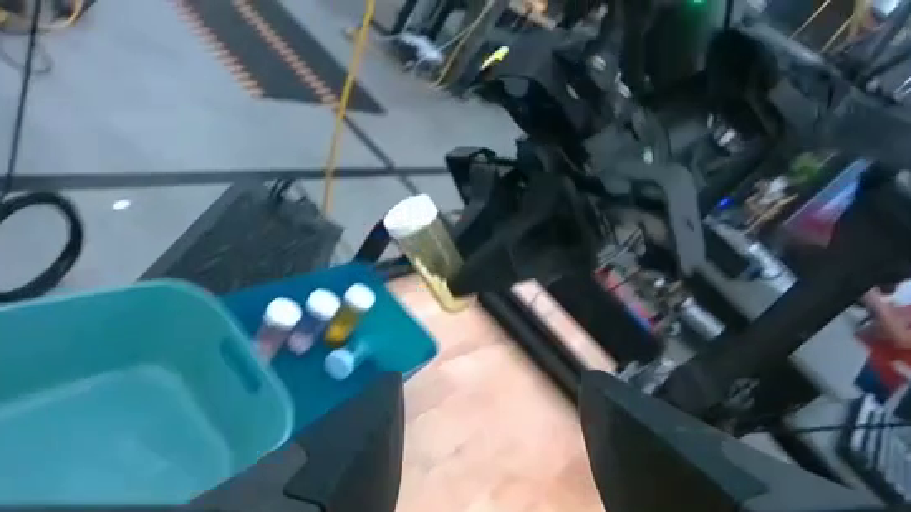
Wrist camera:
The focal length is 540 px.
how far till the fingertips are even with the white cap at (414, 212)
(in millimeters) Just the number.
167
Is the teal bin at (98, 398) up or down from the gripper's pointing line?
down
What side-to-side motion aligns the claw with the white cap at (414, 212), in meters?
0.026 left
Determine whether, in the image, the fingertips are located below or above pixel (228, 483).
above
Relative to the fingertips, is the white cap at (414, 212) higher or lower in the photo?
higher
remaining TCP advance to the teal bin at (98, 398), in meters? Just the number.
0.223
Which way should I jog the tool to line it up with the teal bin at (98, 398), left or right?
left
